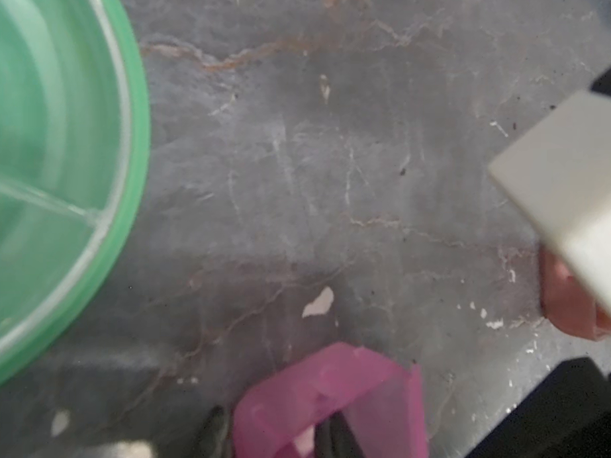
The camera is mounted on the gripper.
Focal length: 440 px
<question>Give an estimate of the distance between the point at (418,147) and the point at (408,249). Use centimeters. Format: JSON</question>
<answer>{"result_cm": 3.2}</answer>
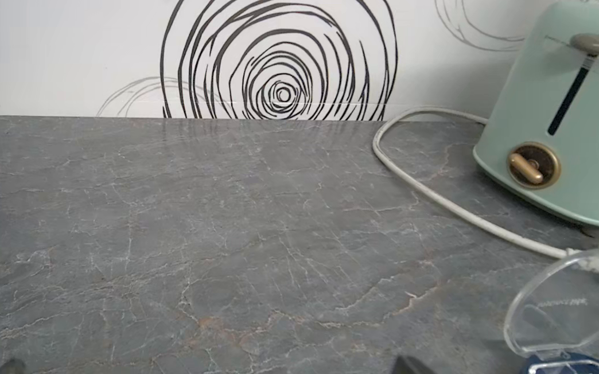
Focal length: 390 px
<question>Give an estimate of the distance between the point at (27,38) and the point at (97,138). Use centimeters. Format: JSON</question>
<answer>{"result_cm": 15.4}</answer>
